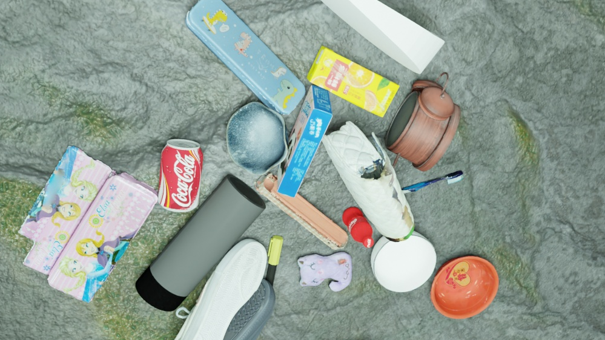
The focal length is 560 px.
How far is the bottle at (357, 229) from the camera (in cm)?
92.6
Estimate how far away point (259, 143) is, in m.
0.844
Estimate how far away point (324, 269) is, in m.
0.977
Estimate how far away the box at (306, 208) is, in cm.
95.0
